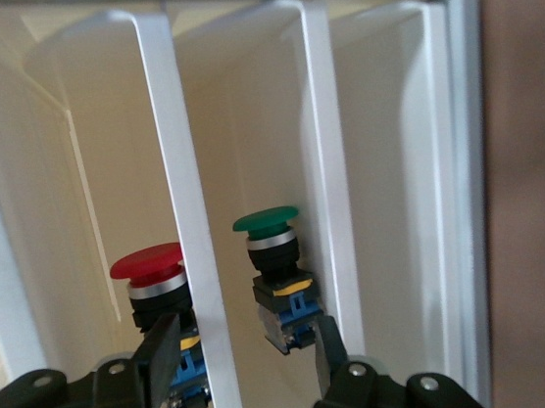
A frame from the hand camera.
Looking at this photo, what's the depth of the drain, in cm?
No drain visible
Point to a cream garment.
Cream garment not found
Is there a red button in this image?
Yes
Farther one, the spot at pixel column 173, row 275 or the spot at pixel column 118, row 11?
The spot at pixel column 173, row 275
